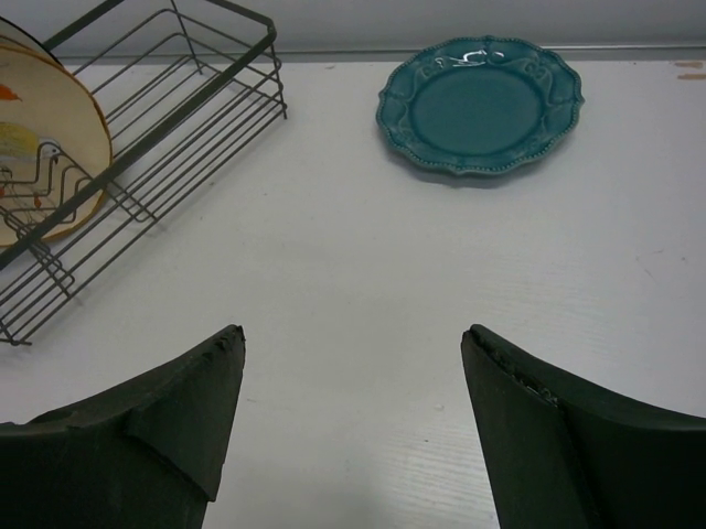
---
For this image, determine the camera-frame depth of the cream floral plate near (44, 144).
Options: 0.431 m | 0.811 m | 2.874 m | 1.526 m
0.431 m
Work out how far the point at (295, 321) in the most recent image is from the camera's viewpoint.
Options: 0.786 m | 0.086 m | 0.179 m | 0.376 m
0.376 m
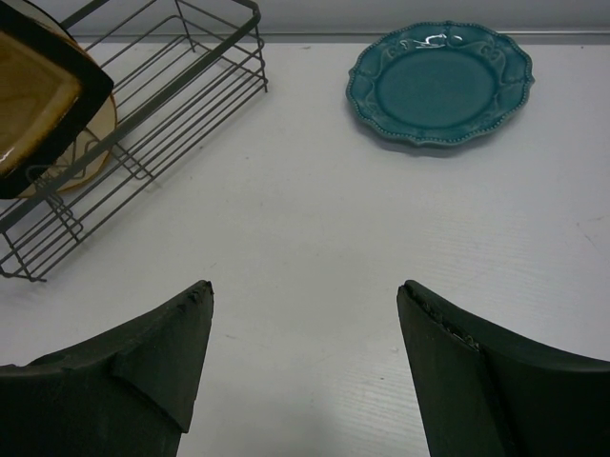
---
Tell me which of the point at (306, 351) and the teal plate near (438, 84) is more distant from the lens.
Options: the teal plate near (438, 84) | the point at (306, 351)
the teal plate near (438, 84)
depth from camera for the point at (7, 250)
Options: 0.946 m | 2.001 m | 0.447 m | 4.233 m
0.447 m
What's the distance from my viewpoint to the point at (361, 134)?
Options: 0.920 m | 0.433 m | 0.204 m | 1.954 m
0.433 m
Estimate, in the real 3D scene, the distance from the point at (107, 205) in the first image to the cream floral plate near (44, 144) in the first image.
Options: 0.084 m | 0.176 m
0.084 m
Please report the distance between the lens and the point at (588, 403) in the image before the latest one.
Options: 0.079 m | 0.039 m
0.079 m
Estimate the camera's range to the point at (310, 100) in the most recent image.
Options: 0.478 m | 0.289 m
0.478 m
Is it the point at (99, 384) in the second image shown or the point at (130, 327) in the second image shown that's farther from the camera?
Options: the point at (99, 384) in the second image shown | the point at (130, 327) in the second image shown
the point at (130, 327) in the second image shown
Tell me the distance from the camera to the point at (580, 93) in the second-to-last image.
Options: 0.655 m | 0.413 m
0.413 m
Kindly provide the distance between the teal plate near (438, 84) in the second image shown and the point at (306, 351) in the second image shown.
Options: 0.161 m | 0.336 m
0.336 m
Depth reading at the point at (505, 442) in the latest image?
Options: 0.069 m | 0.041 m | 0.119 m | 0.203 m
0.069 m
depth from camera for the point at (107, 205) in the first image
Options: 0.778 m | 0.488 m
0.488 m
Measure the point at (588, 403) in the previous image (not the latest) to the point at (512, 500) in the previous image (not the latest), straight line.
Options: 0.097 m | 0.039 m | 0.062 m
0.039 m
